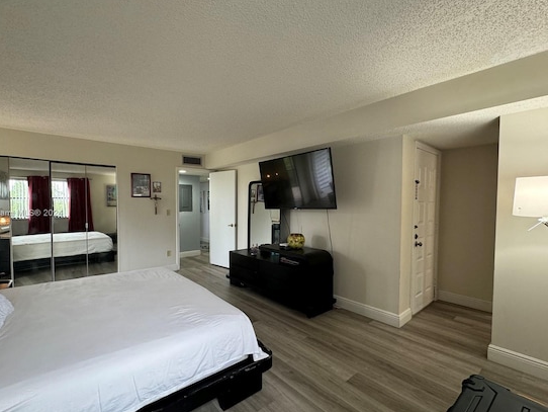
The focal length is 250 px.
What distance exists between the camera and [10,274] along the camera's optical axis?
341 cm

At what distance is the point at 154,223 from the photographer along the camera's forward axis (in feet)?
15.6

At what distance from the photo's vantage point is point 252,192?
188 inches

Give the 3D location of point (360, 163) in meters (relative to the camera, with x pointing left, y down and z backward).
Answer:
(-1.08, -0.53, -3.33)

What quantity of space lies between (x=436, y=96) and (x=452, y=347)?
242cm

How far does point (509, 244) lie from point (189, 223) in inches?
242

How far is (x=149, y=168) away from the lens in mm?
4685

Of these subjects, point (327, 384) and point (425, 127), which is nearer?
point (327, 384)

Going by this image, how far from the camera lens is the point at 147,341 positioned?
138 cm

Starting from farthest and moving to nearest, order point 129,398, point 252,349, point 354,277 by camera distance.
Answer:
point 354,277
point 252,349
point 129,398

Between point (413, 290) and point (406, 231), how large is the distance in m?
0.80

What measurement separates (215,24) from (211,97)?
106 cm

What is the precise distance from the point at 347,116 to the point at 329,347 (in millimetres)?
2543

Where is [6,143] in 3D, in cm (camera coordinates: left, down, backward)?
(383, -89, -336)

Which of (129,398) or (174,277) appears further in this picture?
(174,277)

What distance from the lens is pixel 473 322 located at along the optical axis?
314cm

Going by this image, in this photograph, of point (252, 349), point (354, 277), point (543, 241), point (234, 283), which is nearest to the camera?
point (252, 349)

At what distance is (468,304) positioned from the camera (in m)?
3.61

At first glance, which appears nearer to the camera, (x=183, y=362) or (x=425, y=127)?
(x=183, y=362)

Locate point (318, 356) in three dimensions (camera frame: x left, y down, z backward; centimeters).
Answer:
(-41, 140, -233)

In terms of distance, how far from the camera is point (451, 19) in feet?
5.28

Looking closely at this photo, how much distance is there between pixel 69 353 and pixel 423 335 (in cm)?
317

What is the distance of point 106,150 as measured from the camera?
423 centimetres
